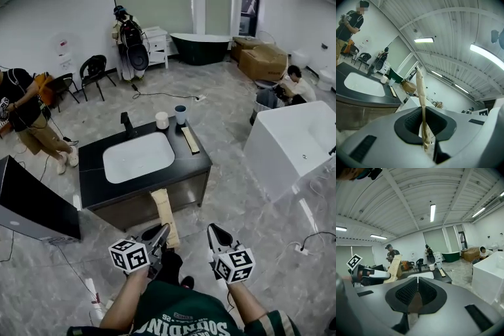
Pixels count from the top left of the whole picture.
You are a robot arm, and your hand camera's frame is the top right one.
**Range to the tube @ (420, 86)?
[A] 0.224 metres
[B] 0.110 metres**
[B]

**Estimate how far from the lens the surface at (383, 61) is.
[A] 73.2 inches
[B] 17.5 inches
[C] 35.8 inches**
[A]

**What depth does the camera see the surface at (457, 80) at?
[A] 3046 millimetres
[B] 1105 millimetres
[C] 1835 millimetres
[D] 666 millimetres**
[A]

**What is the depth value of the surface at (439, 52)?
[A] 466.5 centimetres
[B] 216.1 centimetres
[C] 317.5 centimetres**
[B]

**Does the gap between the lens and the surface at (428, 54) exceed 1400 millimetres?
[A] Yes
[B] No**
[A]

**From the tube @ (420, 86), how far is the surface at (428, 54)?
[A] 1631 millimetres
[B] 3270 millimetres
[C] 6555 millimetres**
[B]

